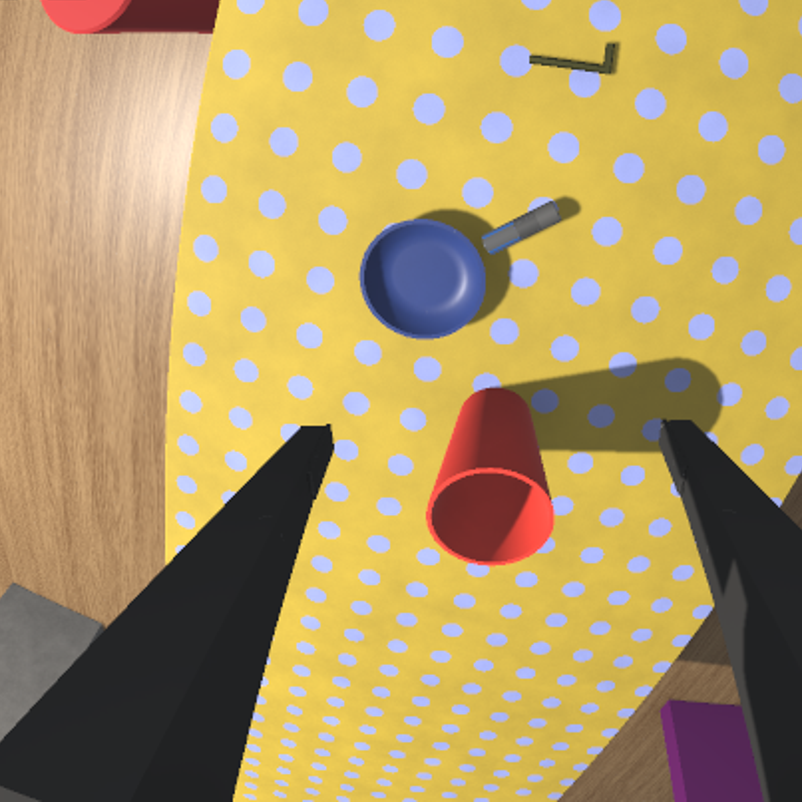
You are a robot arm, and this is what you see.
Q1. remaining fingertip advance to the battery?
A1. 9.8 in

Q2. remaining fingertip advance to the bowl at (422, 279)?
A2. 10.3 in

Q3. Could you tell me how far to the left or right the battery is from the fingers?
A3. 0.7 in to the right

Q4. Robot, how far forward along the gripper's axis is the cup from your fingertips?
A4. 8.1 in

Q5. For this image, determine the depth of the hex key.
A5. 14.6 in

Q6. What lateral offset separates the hex key from the gripper's fingertips?
A6. 2.0 in to the right

Q7. How far past the fingertips, in the pointing direction, is the spot at (233, 30)?
A7. 10.5 in

